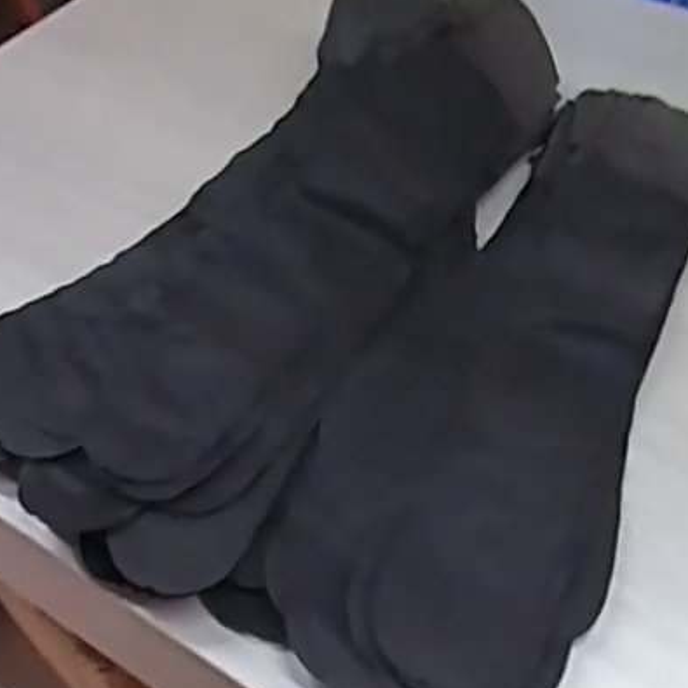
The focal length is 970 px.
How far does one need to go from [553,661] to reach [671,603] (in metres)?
0.066

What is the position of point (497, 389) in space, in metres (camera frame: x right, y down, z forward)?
(0.076, 0.022, 0.481)

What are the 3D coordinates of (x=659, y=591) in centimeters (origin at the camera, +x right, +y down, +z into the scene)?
(14.0, 11.0, 43.5)

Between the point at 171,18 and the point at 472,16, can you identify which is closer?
the point at 472,16

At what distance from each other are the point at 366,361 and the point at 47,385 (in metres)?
0.160

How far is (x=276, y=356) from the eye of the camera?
49.1 centimetres

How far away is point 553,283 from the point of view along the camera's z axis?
20.78 inches

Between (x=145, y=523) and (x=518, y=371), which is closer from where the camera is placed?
(x=145, y=523)

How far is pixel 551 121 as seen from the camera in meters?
0.634

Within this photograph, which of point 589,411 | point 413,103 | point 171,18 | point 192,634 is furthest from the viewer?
point 171,18

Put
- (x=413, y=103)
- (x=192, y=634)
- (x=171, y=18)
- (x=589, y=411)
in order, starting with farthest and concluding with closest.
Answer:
1. (x=171, y=18)
2. (x=413, y=103)
3. (x=589, y=411)
4. (x=192, y=634)

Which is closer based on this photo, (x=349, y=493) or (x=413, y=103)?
(x=349, y=493)

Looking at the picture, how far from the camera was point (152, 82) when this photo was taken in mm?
695

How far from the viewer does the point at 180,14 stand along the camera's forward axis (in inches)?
30.15

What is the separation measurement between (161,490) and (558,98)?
0.382 metres

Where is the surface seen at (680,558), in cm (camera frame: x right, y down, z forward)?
(15.3, 9.8, 44.6)

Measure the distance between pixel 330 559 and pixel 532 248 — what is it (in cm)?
22.1

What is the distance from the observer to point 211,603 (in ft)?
1.426

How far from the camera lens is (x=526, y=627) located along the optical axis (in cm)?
41.1

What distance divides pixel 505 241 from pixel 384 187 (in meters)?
0.082

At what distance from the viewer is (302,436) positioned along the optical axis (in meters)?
0.468

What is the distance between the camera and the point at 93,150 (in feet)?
2.139

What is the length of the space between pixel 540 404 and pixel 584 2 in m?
0.320
